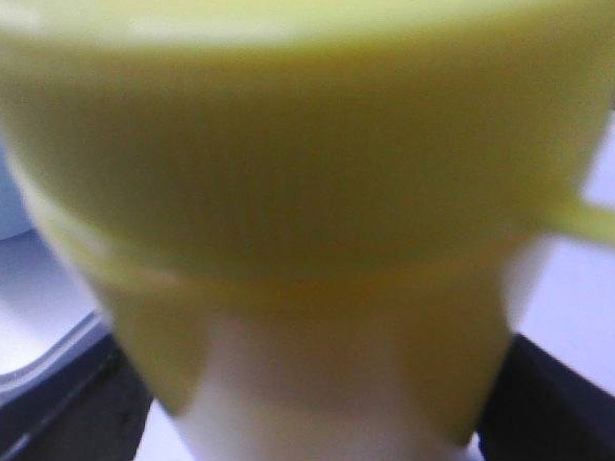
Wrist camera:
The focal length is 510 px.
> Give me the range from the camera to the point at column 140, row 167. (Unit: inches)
approx. 4.5 in
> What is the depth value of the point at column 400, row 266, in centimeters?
approx. 11.8 cm
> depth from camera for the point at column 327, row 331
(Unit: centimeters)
approx. 9.5 cm
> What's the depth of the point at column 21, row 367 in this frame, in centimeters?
approx. 16.0 cm
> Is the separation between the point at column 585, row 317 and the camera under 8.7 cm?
no
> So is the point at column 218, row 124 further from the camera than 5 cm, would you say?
yes
